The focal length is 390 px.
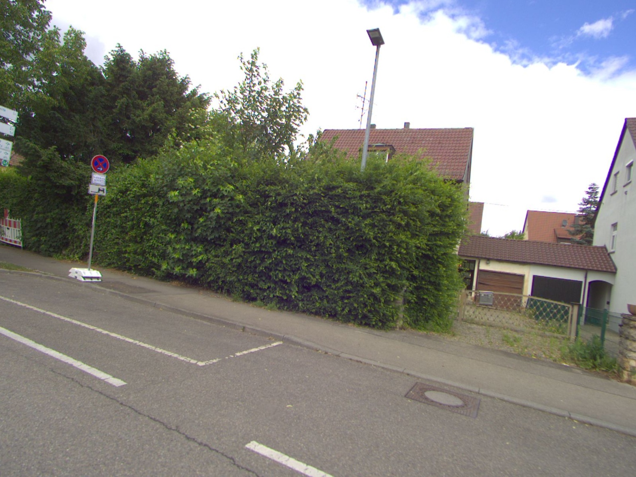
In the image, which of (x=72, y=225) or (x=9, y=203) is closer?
(x=72, y=225)

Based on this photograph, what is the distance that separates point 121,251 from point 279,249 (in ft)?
19.3

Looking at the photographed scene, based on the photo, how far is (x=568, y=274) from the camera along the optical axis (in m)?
22.6

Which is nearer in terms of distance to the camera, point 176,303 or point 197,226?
point 176,303

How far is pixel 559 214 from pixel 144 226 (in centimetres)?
6002

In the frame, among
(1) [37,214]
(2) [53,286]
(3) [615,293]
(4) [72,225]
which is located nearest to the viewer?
(2) [53,286]

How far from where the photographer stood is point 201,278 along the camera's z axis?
1018 cm

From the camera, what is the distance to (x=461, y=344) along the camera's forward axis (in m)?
7.76

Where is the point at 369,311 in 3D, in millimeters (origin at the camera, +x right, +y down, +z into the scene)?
(1075, 1484, 8295)

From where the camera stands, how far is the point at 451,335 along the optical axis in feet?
28.9

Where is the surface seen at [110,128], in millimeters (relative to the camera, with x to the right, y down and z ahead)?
(-7468, -3805, 13912)

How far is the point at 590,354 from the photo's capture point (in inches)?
294

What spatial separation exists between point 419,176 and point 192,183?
5288mm

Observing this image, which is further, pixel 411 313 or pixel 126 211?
pixel 126 211

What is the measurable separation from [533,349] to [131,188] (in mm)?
10775

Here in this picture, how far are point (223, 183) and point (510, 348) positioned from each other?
7.31m

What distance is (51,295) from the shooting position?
7.31 meters

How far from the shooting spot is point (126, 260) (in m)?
11.4

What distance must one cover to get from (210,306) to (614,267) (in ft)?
75.4

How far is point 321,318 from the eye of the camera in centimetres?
835

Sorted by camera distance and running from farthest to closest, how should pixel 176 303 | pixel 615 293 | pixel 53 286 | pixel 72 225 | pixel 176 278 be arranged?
1. pixel 615 293
2. pixel 72 225
3. pixel 176 278
4. pixel 53 286
5. pixel 176 303

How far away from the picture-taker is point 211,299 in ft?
29.4

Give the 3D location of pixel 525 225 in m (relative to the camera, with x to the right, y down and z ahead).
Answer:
(30.63, -1.78, 59.49)
